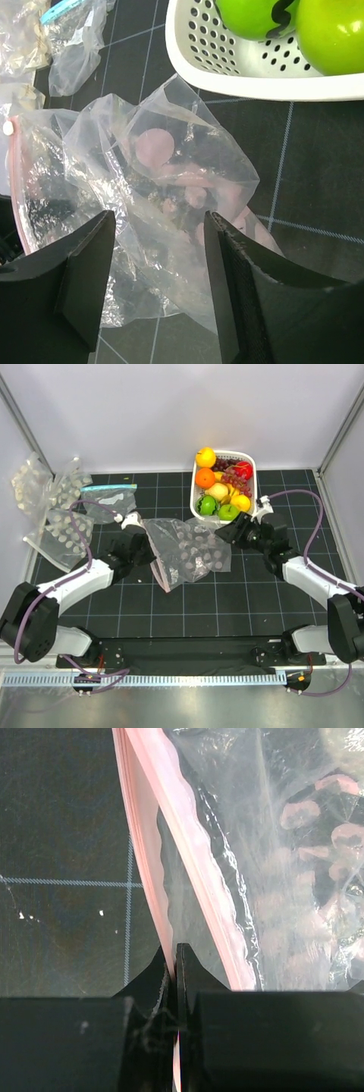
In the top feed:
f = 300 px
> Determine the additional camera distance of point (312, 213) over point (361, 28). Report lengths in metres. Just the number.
0.08
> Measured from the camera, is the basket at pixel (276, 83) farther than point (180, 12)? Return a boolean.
false
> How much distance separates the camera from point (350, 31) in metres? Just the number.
0.16
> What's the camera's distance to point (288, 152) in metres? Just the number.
0.25
